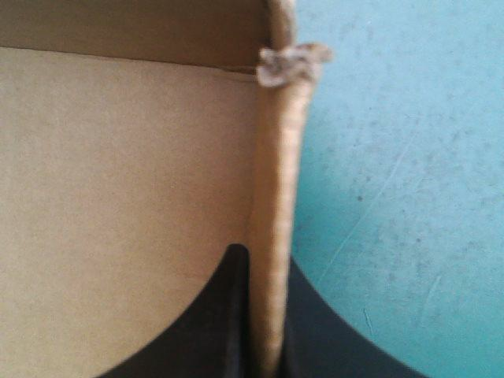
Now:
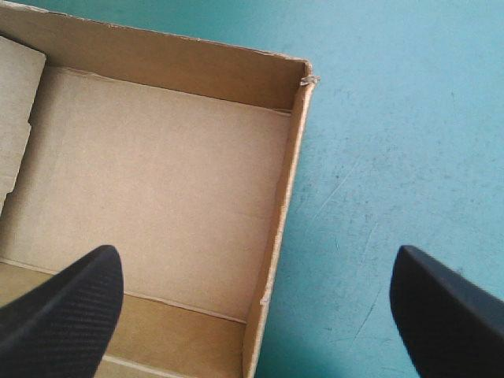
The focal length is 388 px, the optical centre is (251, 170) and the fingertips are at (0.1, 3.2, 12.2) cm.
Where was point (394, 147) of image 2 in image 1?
[468, 131]
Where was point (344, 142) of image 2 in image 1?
[368, 130]
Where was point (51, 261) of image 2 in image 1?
out of view
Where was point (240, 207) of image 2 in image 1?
[184, 265]
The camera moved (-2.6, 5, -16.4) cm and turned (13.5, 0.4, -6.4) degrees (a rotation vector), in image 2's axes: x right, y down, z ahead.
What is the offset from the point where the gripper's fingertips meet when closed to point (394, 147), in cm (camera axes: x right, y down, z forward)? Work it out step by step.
Match in image 1: (468, 131)
Lens distortion: small
Without the rotation = (468, 131) rotated by (-13.5, -0.4, 6.4) degrees = (465, 247)
Shift in y = 247 − 147 = 100 px
Pixels from centre = 247 − 170 = 77 px
Depth = (focal length × move down − pixels from centre × move ahead) / shift = (388 × 5 − 77 × (-16.4)) / 100 = (1940 − (-1262.8)) / 100 = 3202.8 / 100 = 32.0 cm
Right of the camera = (x − centre x) × depth / focal length = (394 − 251) × 32.0 / 388 = 11.8 cm
Down from the camera = (y − centre y) × depth / focal length = (147 − 170) × 32.0 / 388 = -1.9 cm
From the fingertips = (right, down, depth) − fingertips = (11.8, -1.9, 32.0) − (0.1, 3.2, 12.2) = (11.7, -5.1, 19.8) cm
Is that point where the fingertips would close? no
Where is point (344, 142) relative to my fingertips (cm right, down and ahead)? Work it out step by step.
Match in image 1: (368, 130)
Lens distortion: small
Without the rotation = (368, 130) rotated by (-13.5, -0.4, 6.4) degrees = (365, 235)
Shift in y = 235 − 142 = 93 px
Pixels from centre = 235 − 170 = 65 px
Depth = (focal length × move down − pixels from centre × move ahead) / shift = (388 × 5 − 65 × (-16.4)) / 93 = (1940 − (-1066)) / 93 = 3006 / 93 = 32.3 cm
Right of the camera = (x − centre x) × depth / focal length = (344 − 251) × 32.3 / 388 = 7.7 cm
Down from the camera = (y − centre y) × depth / focal length = (142 − 170) × 32.3 / 388 = -2.3 cm
From the fingertips = (right, down, depth) − fingertips = (7.7, -2.3, 32.3) − (0.1, 3.2, 12.2) = (7.6, -5.5, 20.1) cm
Is that point where the fingertips would close? no
